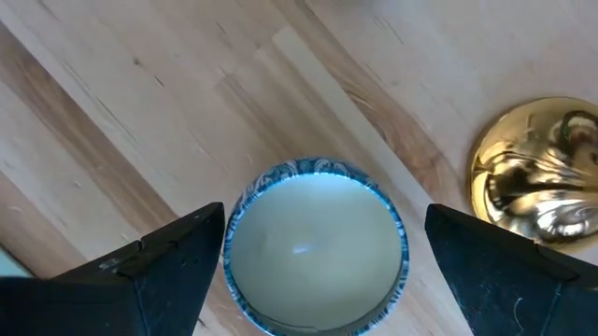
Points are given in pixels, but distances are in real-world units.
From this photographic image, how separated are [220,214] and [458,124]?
0.101 metres

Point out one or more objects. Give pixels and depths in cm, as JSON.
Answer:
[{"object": "small blue-and-white cup", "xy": [317, 245], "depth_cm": 10.4}, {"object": "gold holder", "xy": [537, 173], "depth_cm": 11.5}]

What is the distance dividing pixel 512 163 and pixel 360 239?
70 mm

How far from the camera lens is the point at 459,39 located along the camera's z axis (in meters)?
0.121

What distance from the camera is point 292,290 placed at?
106 mm

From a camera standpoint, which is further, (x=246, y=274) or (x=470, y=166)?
(x=470, y=166)

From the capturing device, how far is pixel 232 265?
100 mm

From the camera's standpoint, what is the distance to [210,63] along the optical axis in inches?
4.82

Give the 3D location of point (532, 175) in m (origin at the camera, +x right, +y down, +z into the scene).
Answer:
(0.090, 0.002, 0.116)

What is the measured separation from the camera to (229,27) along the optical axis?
121 mm

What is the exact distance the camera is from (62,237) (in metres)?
0.130

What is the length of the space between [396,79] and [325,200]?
0.199 feet

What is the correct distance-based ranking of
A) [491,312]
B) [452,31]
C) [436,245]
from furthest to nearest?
1. [452,31]
2. [436,245]
3. [491,312]

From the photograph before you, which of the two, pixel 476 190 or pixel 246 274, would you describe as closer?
pixel 246 274

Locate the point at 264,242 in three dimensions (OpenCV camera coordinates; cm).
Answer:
(-1.2, 2.4, 10.2)

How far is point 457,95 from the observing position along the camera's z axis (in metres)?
0.123

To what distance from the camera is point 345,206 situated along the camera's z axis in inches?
3.93

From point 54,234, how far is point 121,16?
0.097 metres
